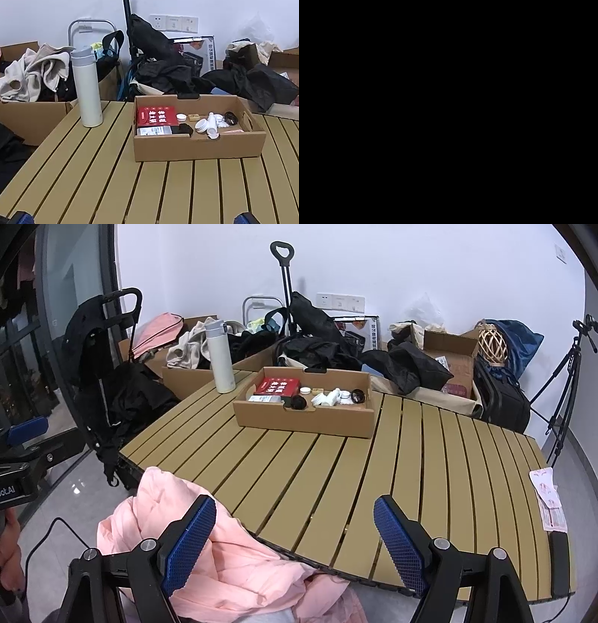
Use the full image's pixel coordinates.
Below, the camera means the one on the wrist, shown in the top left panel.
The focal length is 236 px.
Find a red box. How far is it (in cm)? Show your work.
Pixel: (156, 115)
Edges: (137, 116), (176, 115)
Size in the image = √((176 − 137)² + (116 − 115)²) = 39 px
Physical size ≈ 10.5 cm
Distance = focal length × physical size / size in the image = 236 × 10.5 / 39 = 63.5 cm
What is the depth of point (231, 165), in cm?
50.6
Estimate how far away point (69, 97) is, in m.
0.841
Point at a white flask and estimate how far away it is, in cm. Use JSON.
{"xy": [87, 88], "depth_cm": 60.1}
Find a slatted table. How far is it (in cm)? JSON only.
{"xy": [173, 193], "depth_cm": 45.5}
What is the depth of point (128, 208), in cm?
43.5
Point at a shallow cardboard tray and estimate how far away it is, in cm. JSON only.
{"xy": [198, 141], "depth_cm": 49.6}
